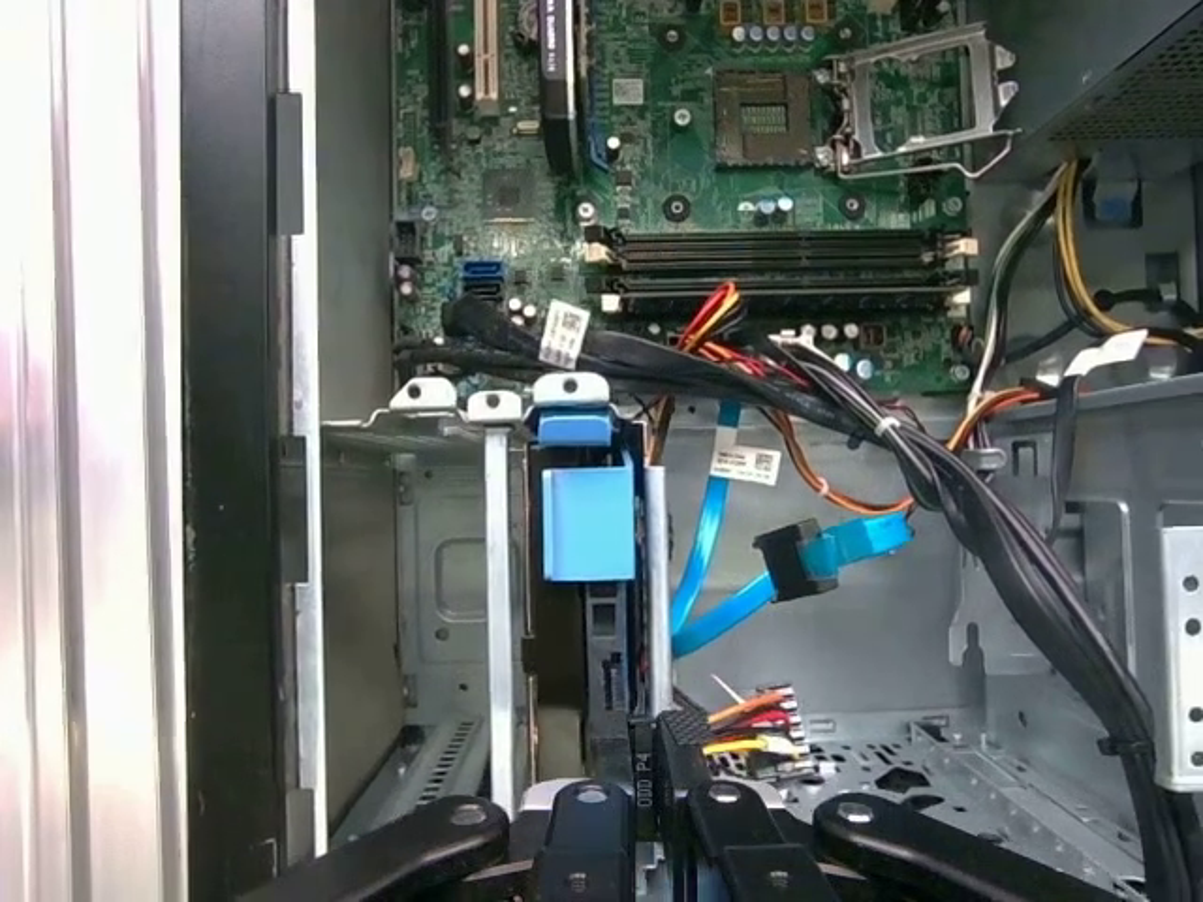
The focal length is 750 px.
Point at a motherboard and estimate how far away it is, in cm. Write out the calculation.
Position in the image: (611, 158)
Edge pixels: (395, 197), (967, 197)
Size in pixels = 967 - 395 = 572 px
Actual size ≈ 24.4 cm
Depth = focal length · actual size / size in pixels = 750 · 24.4 / 572 = 32.0 cm
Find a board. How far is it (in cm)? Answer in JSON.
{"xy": [478, 188], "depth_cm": 31.5}
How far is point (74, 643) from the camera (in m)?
0.328
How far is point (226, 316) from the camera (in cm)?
15.6
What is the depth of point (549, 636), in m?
0.177
